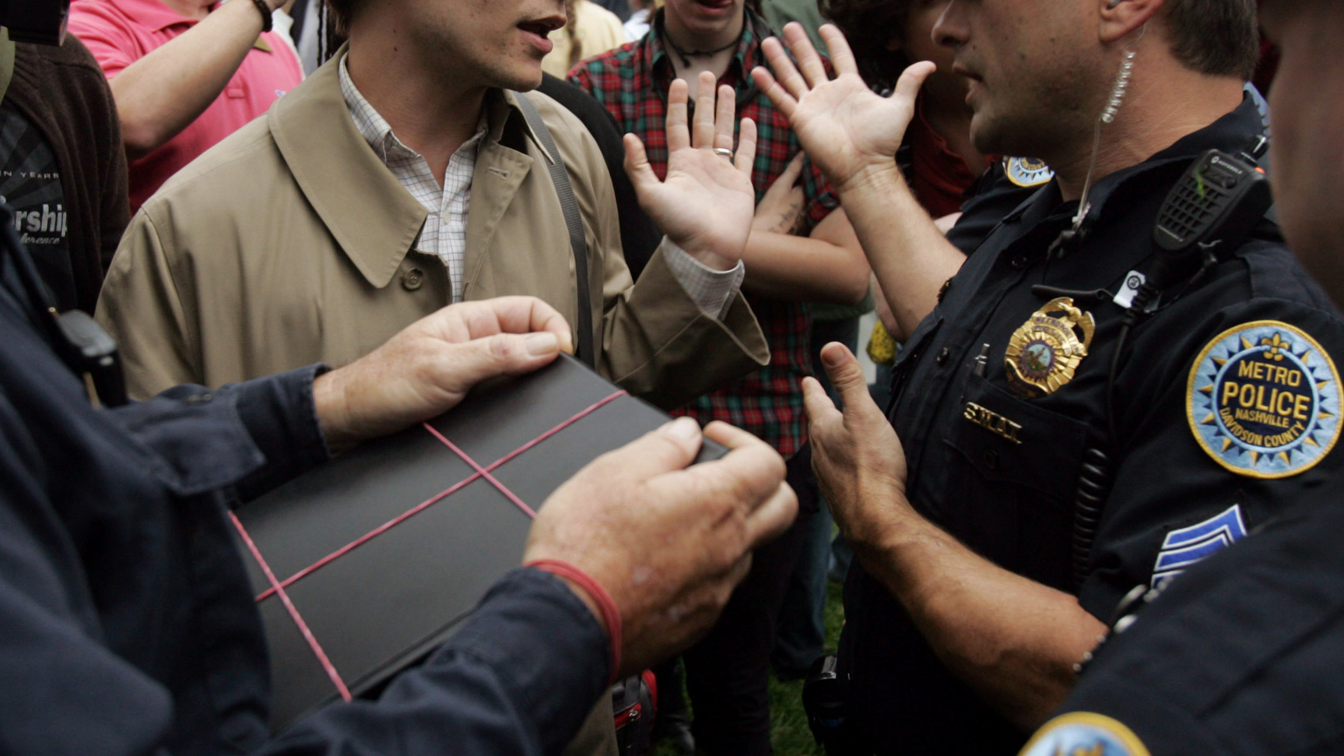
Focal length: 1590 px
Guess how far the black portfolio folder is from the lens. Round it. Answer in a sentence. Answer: From where the picture was taken, the black portfolio folder is about 112 cm away.
